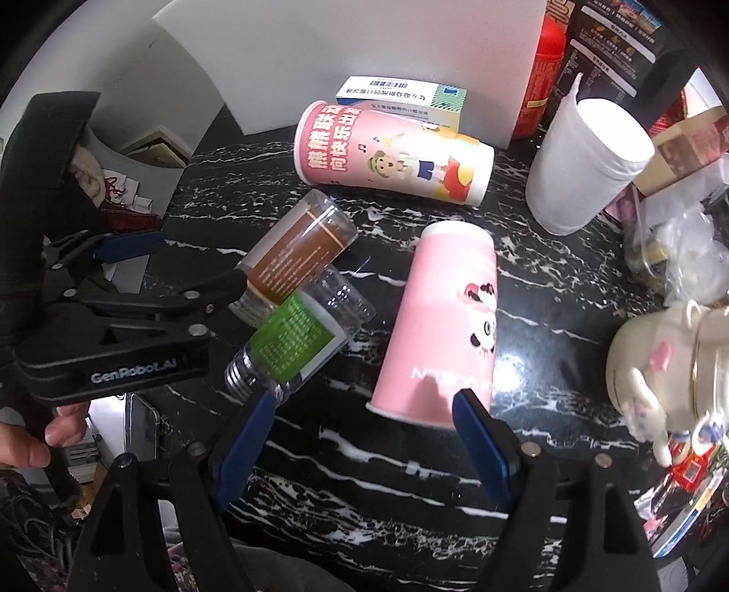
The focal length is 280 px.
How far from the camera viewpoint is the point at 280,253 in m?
0.211

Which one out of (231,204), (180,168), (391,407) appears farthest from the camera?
(180,168)

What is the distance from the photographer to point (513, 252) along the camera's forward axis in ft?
0.748

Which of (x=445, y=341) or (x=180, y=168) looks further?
(x=180, y=168)

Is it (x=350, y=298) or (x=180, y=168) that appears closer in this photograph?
(x=350, y=298)

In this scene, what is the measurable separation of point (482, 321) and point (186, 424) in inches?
13.30

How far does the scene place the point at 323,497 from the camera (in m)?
0.231

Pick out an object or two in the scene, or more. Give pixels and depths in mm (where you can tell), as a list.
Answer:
- pink panda cup (449, 319): 161 mm
- cream teapot (661, 364)
- black table (570, 292): 211 mm
- taller printed cup (392, 153): 195 mm
- white paper roll (588, 164)

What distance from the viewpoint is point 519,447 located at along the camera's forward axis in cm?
7.5

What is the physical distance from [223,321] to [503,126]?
361mm

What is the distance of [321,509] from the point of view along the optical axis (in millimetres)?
230

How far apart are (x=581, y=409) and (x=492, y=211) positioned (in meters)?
0.210

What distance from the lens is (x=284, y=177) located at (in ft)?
0.955

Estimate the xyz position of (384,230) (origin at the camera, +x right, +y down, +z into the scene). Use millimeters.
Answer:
(21, -79, 256)

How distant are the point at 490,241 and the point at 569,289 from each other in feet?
0.358

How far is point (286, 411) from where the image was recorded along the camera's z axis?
0.251 m

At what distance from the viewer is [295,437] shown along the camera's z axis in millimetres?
246

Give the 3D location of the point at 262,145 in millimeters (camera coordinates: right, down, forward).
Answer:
(-135, -228, 310)
